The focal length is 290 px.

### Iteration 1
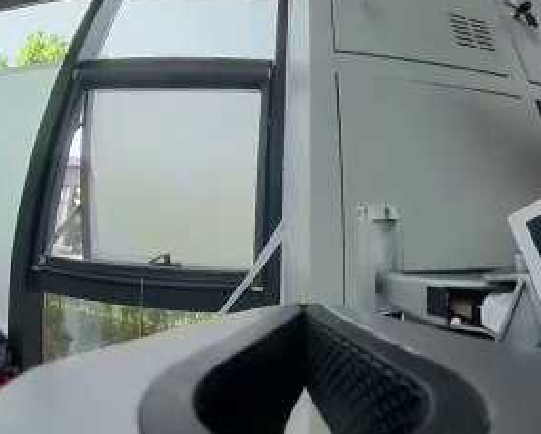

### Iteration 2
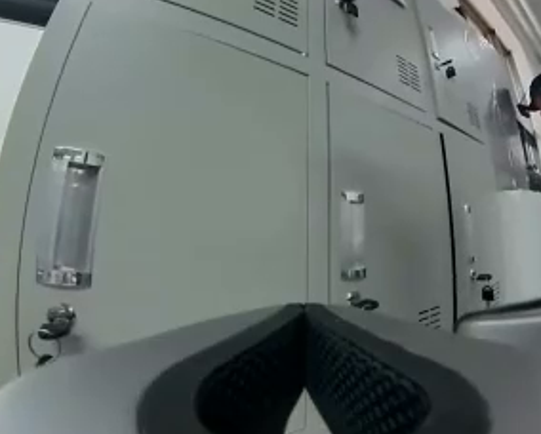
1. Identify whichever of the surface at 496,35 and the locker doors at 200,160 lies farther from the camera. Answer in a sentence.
The surface at 496,35 lies farther out.
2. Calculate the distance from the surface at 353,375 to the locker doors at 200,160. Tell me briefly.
About 22.6 cm, straight-line.
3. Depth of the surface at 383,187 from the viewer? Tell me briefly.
Estimated at 38.1 cm.
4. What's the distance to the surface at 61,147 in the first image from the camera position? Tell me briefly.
103.4 cm or so.
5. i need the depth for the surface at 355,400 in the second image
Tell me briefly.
8.0 cm or so.
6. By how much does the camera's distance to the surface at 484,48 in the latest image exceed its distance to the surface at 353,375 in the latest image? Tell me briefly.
Looks like 68.9 cm.
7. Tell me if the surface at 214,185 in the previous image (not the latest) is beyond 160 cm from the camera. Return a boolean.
False
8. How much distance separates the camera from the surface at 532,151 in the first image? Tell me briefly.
26.0 cm, roughly.
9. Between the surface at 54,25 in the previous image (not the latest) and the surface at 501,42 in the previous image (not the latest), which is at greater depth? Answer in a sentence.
It would be the surface at 54,25 in the previous image (not the latest).
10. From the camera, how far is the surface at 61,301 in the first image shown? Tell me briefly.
Depth: 108.7 cm.
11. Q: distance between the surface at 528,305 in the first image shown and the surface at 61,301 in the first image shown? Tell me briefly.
About 142.7 cm.
